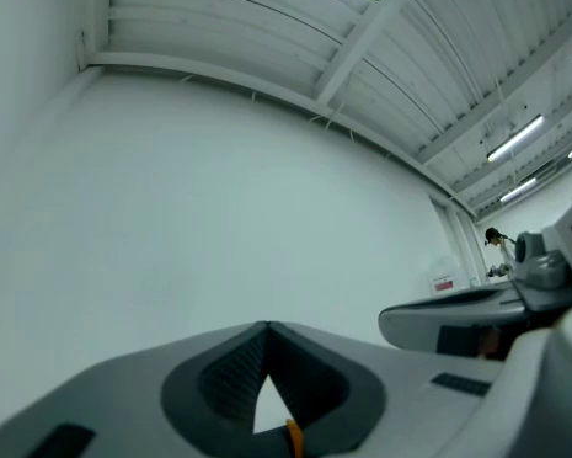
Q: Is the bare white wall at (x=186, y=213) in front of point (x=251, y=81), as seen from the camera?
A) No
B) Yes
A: B
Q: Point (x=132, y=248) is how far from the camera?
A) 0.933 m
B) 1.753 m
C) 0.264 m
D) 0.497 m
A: D
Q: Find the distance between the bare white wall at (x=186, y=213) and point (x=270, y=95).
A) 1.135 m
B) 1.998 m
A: A
